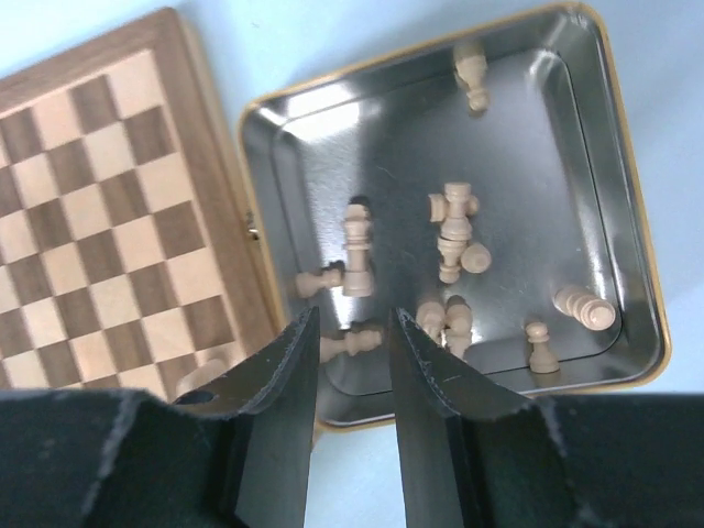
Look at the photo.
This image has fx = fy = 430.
How far left/right must the TCP travel to sit in line with the chequered wooden board at (113, 299) in inches? Use a full sentence.
With respect to the gripper tips, the lateral displacement of the chequered wooden board at (113, 299) is 6.2 in left.
What distance along the pointing axis separates the jaws from the chequered wooden board at (113, 299) in inches? Use a full sentence.
Moving straight along its axis, the tool tip reaches the level of the chequered wooden board at (113, 299) after 3.0 in.
